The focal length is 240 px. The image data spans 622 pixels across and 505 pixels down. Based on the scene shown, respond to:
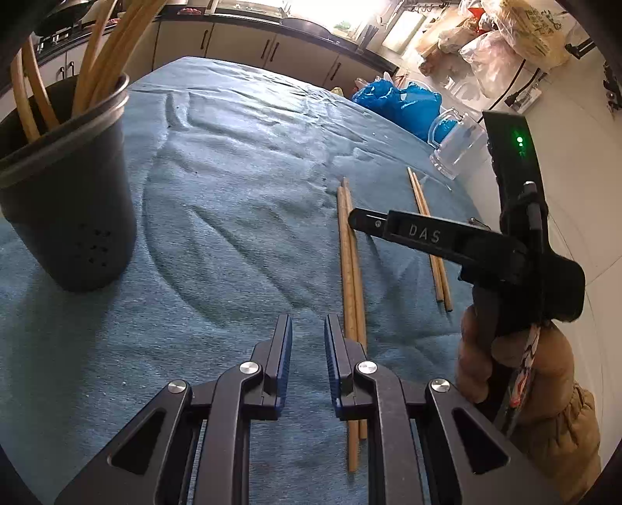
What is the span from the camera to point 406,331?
17.8 cm

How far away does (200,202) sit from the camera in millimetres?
160

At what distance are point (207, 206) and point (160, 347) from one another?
0.339 ft

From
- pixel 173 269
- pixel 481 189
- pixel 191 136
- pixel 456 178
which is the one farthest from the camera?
pixel 481 189

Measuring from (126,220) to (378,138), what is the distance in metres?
0.41

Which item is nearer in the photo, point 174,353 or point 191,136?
point 174,353

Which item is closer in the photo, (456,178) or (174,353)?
(174,353)

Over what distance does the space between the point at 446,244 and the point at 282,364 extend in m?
0.09

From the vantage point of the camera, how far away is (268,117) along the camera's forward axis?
0.27 m

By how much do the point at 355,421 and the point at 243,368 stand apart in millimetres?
92

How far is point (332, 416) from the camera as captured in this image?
0.12 m

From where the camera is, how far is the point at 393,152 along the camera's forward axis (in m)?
0.37

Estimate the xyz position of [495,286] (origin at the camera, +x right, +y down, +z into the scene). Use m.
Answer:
(0.096, 0.014, 0.095)

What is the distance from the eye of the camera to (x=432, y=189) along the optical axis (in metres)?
0.36

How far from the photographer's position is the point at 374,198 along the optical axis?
10.19 inches

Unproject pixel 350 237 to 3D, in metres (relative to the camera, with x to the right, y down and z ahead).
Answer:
(0.036, -0.019, 0.202)

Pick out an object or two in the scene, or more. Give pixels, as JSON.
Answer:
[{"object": "holder", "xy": [68, 187]}]

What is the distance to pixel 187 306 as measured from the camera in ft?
0.40
